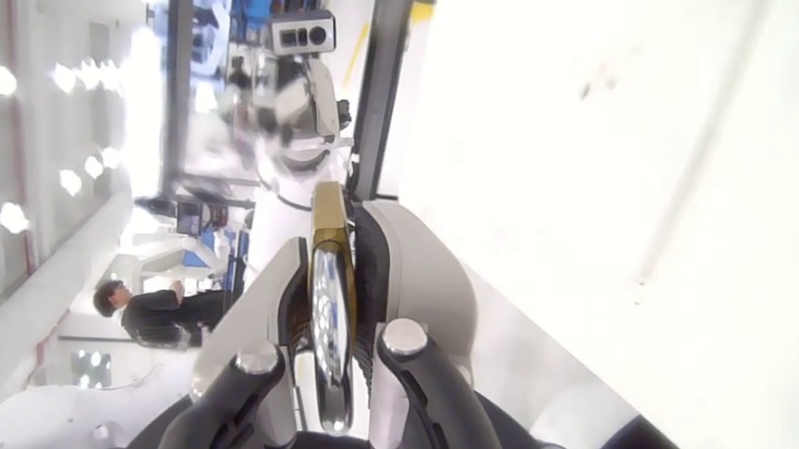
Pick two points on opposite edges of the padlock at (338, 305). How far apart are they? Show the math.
True size ≈ 1.0 cm
Edges: (310, 307), (355, 305)
Apparent size = √((355 - 310)² + (307 - 305)²) = 45 px
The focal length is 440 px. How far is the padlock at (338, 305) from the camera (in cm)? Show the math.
Distance from the camera = focal length × true size / apparent size = 440 × 1.0 / 45 = 9.8 cm
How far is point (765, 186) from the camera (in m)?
0.211
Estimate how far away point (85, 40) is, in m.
4.795
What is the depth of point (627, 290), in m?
0.291
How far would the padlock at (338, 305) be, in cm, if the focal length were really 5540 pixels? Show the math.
Distance from the camera = focal length × true size / apparent size = 5540 × 1.0 / 45 = 123.1 cm
